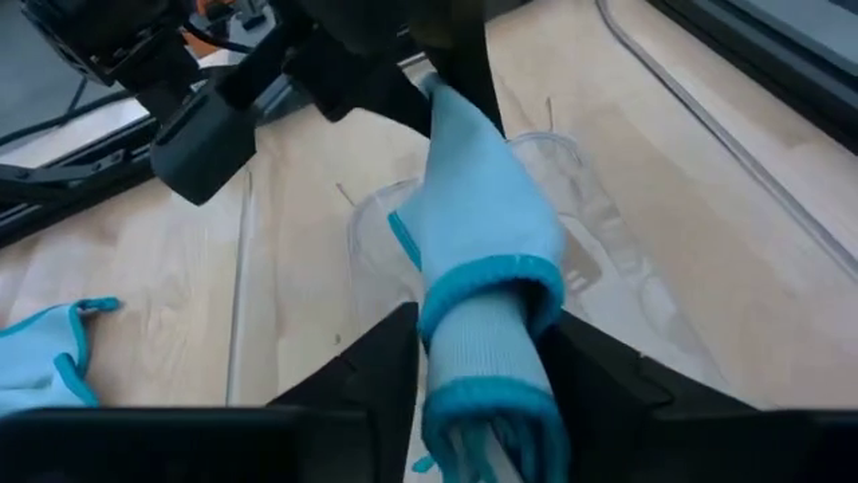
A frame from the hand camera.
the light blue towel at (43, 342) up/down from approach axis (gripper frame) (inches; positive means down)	4.2
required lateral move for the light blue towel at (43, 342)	left
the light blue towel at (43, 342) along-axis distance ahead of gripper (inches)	5.8
